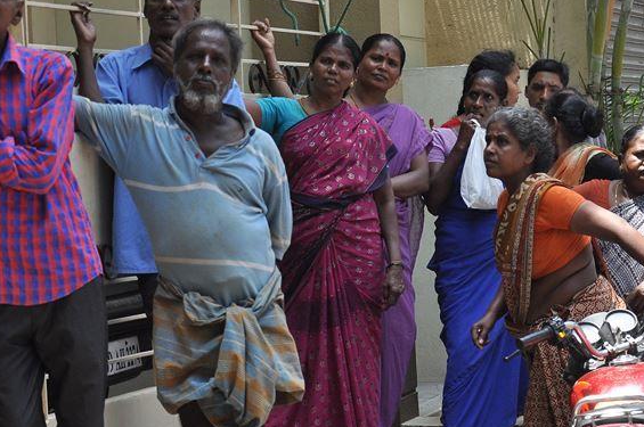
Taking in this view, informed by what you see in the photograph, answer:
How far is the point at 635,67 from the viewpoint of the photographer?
39.7ft

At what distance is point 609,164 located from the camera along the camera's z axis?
5.66 m

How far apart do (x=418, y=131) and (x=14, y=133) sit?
2.46 m

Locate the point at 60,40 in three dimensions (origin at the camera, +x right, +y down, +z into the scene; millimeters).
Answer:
(-1631, -1082, 7924)

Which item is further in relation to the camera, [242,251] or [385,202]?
[385,202]

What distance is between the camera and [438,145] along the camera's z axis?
19.9 feet

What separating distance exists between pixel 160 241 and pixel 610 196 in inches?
87.2

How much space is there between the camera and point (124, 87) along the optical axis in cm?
462

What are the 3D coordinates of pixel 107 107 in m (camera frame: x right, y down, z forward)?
(-0.69, -0.34, 4.08)

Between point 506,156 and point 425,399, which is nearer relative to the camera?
point 506,156

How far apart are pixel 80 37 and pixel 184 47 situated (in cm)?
49

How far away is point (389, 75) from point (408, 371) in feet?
5.41

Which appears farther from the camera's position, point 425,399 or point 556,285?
point 425,399

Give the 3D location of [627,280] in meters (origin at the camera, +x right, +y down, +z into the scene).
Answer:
(1.29, 0.28, 5.35)

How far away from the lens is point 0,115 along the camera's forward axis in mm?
3840

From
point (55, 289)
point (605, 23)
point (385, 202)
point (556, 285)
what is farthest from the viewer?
point (605, 23)

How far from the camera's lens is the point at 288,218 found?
4250 millimetres

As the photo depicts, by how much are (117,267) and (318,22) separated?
297cm

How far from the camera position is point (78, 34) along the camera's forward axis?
171 inches

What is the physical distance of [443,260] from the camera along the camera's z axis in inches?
237

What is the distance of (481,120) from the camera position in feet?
20.0

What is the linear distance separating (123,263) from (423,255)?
370 centimetres

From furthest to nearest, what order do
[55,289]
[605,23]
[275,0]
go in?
[605,23] → [275,0] → [55,289]
